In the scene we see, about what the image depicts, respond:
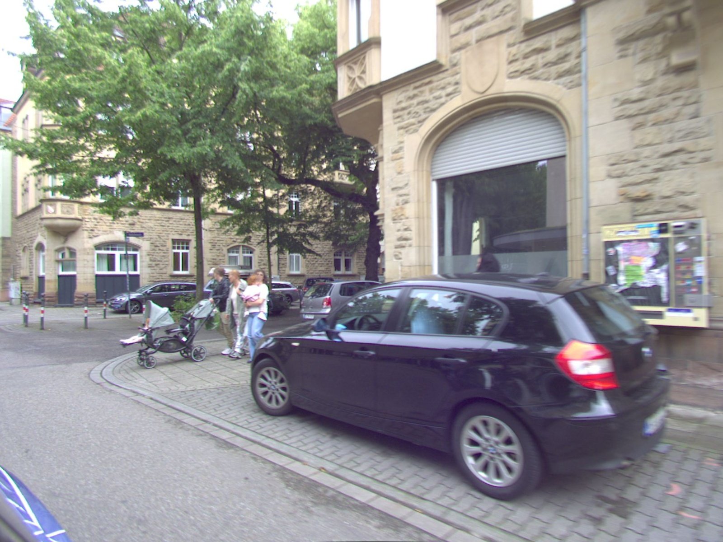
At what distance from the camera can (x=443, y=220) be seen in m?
7.24

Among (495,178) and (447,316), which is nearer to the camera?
(447,316)

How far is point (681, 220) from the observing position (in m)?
4.21

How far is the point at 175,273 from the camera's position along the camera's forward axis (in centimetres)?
2674

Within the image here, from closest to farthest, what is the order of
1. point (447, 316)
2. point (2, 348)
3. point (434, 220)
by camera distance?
point (447, 316)
point (434, 220)
point (2, 348)

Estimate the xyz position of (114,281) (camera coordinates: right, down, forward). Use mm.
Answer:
(-13320, 568, 24843)

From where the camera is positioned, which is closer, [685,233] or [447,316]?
[447,316]

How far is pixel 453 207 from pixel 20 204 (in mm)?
31611

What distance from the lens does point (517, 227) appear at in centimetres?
1148

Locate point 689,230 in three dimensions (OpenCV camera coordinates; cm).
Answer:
(310, -38, 415)

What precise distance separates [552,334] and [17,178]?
41205 millimetres

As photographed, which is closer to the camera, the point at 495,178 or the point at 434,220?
the point at 434,220

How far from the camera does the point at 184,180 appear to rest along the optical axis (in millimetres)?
15221

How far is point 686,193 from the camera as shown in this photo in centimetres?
444

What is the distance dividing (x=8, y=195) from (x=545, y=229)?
38083 mm

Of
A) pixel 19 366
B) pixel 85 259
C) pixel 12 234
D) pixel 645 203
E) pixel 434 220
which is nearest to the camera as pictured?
pixel 645 203

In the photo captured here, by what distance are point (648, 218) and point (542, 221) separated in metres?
6.95

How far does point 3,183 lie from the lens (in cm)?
3365

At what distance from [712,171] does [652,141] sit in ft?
2.09

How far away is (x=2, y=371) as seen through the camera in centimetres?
782

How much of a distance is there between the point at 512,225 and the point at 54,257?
23496mm

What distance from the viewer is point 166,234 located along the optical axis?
26.5 m

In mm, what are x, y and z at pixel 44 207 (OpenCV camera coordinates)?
(-15817, -3056, 23065)
